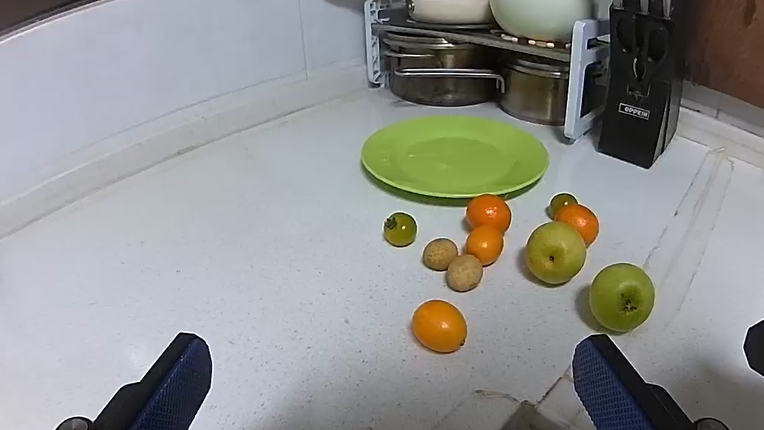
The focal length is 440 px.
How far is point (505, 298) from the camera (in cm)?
33.1
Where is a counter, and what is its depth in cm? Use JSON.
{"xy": [148, 271], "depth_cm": 37.5}
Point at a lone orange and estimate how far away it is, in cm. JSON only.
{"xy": [438, 326], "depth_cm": 28.0}
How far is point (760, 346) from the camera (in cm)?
10.4
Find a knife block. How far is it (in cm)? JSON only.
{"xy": [640, 92], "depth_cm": 47.7}
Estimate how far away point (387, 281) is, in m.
0.36
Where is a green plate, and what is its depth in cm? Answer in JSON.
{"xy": [455, 158], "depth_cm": 53.5}
